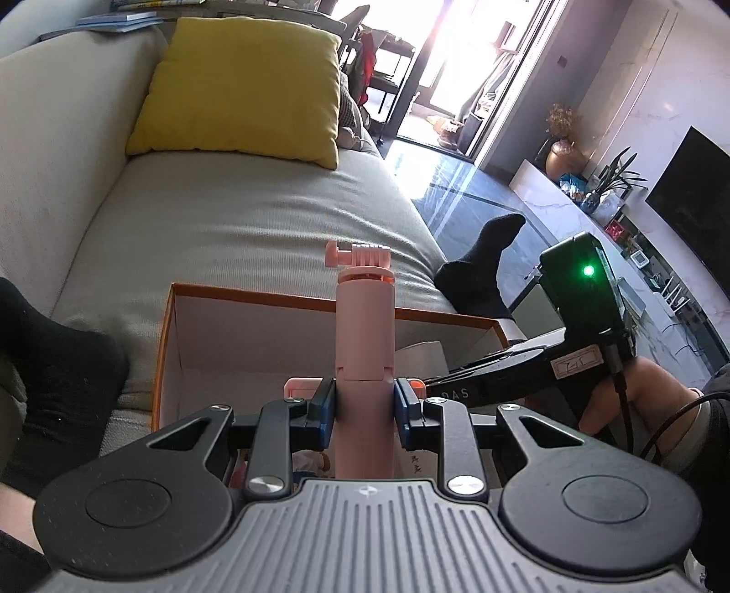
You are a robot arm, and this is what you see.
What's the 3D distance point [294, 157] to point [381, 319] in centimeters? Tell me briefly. Between point [294, 157] and point [381, 319], the distance is 59.7 cm.
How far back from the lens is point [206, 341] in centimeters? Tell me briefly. The range from the camera to point [206, 341] is 25.3 cm.
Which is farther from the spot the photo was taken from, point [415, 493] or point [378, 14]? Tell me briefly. Given point [415, 493] and point [378, 14], the farther one from the lens is point [378, 14].
